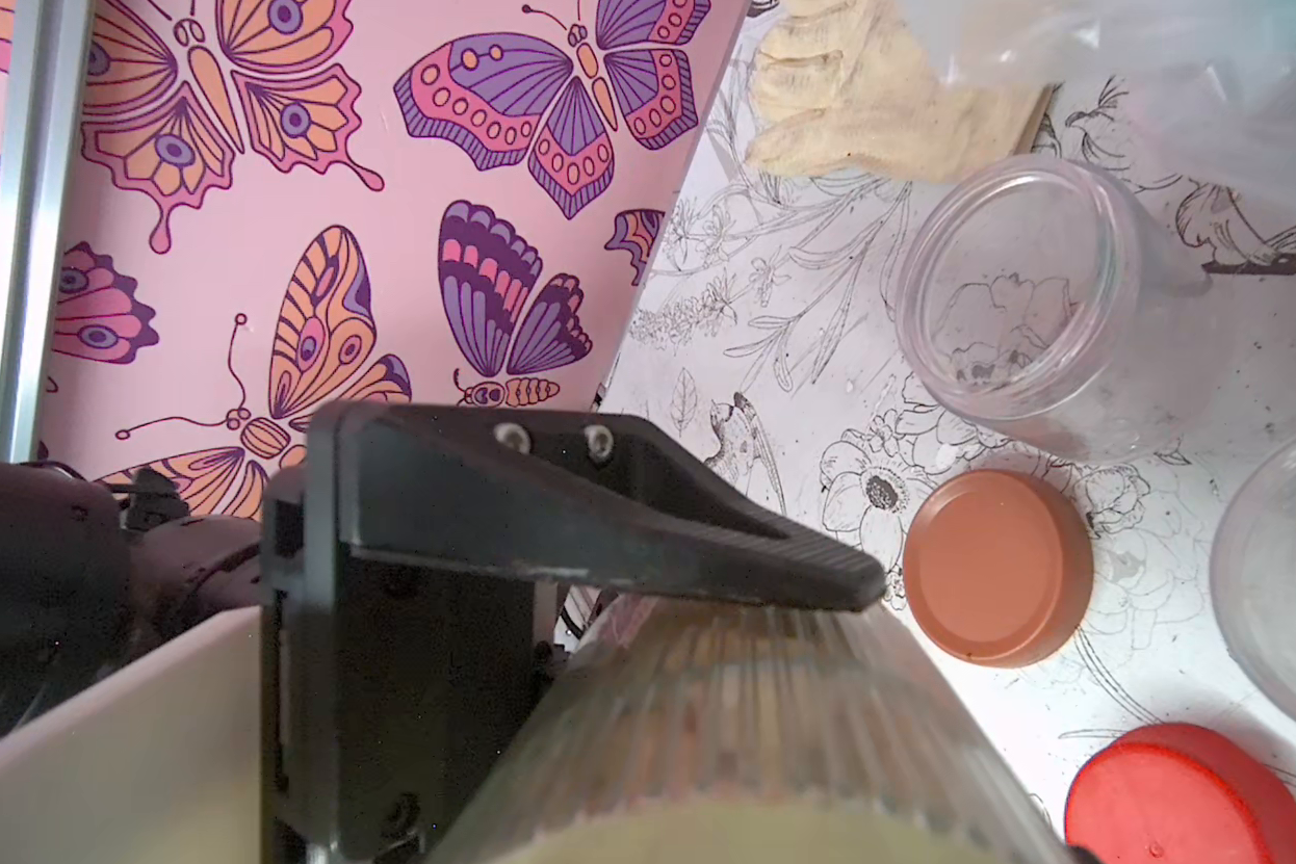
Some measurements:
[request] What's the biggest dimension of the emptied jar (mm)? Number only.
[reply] 128
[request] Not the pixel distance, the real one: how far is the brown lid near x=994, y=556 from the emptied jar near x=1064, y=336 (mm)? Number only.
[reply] 123
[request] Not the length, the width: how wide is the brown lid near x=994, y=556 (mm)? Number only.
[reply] 83
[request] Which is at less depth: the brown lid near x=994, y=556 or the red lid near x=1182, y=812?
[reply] red lid
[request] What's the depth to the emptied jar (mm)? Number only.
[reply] 208
